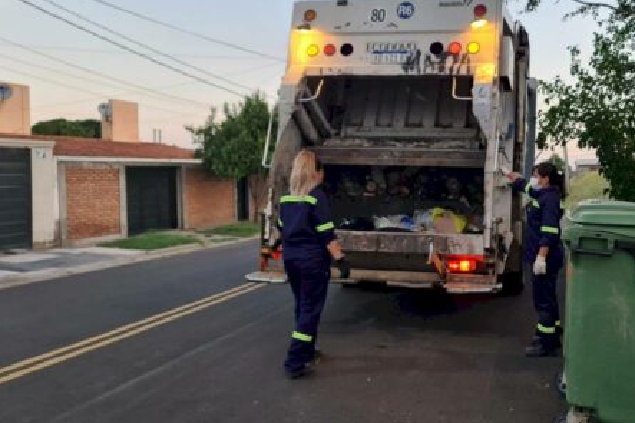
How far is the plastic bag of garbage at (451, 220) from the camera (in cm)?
629.3
